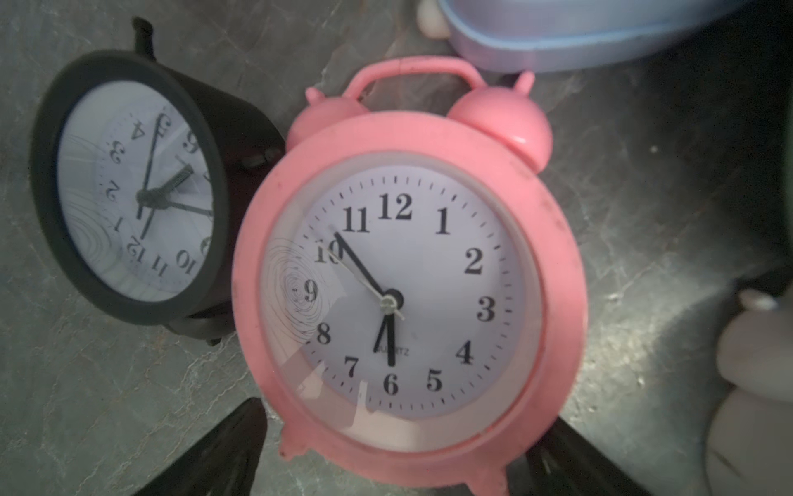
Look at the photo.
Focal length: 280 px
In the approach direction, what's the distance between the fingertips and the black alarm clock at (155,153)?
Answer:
1.6 inches
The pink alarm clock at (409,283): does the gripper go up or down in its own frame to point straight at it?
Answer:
up
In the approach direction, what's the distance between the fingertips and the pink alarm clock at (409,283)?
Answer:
0.4 inches
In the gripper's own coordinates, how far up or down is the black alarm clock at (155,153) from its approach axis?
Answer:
up: 2.9 inches
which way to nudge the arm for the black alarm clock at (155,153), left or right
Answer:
left
